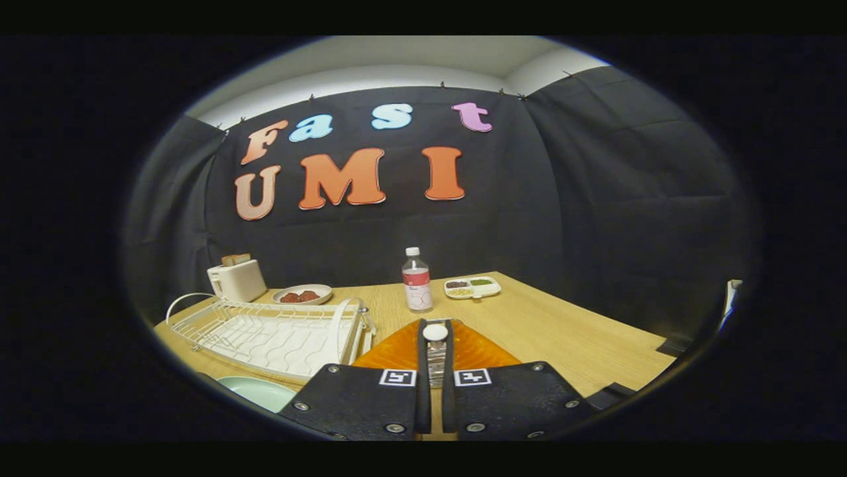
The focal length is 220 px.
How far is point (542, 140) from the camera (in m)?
0.82
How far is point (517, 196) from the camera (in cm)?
82.6
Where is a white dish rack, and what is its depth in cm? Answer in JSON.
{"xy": [280, 338], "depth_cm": 32.8}
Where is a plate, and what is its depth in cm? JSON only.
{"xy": [289, 290], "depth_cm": 64.6}
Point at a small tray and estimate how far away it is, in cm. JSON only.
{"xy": [484, 290], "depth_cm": 56.8}
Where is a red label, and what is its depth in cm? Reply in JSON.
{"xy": [413, 279], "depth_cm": 46.3}
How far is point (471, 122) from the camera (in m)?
0.78
